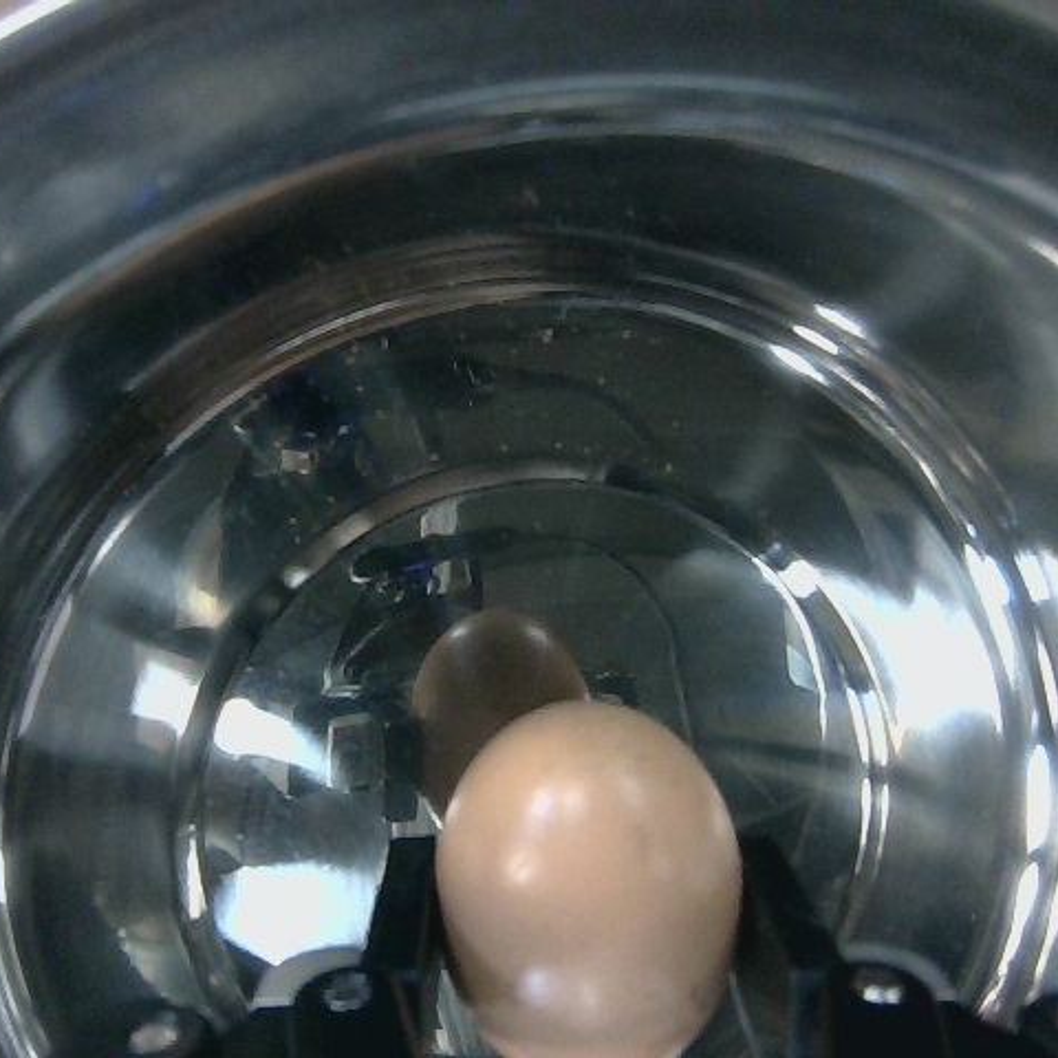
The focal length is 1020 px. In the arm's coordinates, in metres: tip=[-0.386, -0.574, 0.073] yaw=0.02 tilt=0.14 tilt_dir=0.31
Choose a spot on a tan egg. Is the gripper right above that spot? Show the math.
Tan egg: pixel (589, 871)
Where the gripper would land: (580, 898)
Gap right in the image ≈ -0.007 m
Gap up in the image ≈ 0.019 m
Image right, in the arm's axes = (cos(yaw), sin(yaw)) = (cos(0.02), sin(0.02)) = (1.000, 0.020)
Image up, in the arm's axes = (-sin(yaw), cos(yaw)) = (-0.020, 1.000)
Move = gap right × image right + gap up × image up = -0.007 × (1.000, 0.020) + 0.019 × (-0.020, 1.000) = (-0.007, 0.019) m
New position = tip + move = (-0.386, -0.574) + (-0.007, 0.019) = (-0.393, -0.555) m
Distance to move = √((-0.007)² + 0.019²) = 0.02025 m
Lined up (within 0.02 m)? 0.02025 ≥ 0.02, so no
